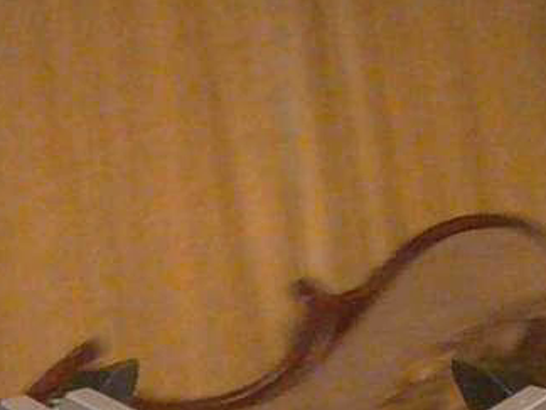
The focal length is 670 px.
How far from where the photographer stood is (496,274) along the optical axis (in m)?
1.399

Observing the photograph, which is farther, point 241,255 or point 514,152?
point 514,152

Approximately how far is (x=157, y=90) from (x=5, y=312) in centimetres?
65.5

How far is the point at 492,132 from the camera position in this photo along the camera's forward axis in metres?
1.920

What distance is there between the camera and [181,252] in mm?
1665

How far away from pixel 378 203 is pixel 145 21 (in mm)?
773

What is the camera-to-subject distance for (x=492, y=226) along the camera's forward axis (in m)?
1.442

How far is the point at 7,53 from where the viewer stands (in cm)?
160.6

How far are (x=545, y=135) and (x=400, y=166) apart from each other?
0.476m

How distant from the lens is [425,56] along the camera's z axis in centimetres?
187.8

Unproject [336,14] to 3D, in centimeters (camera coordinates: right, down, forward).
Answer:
(17.2, -51.8, 181.5)

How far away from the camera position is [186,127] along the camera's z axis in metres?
1.690

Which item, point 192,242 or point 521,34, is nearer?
point 192,242

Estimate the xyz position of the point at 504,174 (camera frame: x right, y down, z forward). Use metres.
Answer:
(0.668, -0.087, 1.920)

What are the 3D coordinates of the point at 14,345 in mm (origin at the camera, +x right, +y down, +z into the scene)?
(-610, 330, 1545)

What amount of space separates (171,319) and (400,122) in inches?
32.17

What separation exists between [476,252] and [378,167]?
18.23 inches

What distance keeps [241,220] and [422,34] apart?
2.437 feet

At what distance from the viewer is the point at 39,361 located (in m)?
1.560

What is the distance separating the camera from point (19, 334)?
1551 mm
